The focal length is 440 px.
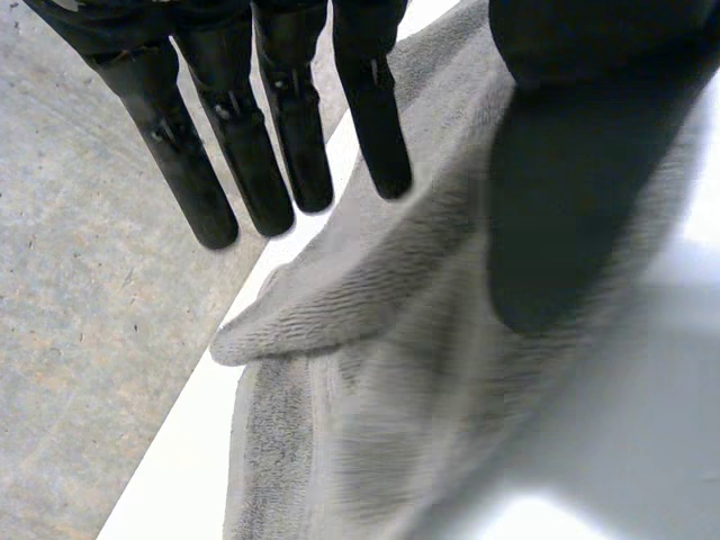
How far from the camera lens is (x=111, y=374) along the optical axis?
0.600m

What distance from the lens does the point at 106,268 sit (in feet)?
1.959

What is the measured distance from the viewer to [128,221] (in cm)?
60.9

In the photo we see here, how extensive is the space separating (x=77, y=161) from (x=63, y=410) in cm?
32.9

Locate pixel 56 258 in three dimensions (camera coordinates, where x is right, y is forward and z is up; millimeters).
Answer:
(-397, 571, 20)

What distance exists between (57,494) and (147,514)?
0.563 ft

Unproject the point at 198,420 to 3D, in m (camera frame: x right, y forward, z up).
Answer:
(-0.199, 0.539, -0.180)

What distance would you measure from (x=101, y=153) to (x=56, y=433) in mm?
376

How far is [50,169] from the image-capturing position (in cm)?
56.8

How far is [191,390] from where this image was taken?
0.609m

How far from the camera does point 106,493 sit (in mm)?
597

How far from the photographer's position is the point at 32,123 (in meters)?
0.559

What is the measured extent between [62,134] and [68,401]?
351 mm

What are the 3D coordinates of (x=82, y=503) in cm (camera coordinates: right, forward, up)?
(-37.3, 58.6, -30.8)

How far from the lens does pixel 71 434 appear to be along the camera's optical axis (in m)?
0.580

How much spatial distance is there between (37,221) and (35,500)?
359 mm

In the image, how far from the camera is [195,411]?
563 millimetres

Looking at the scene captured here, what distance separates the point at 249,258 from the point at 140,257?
15.2 cm
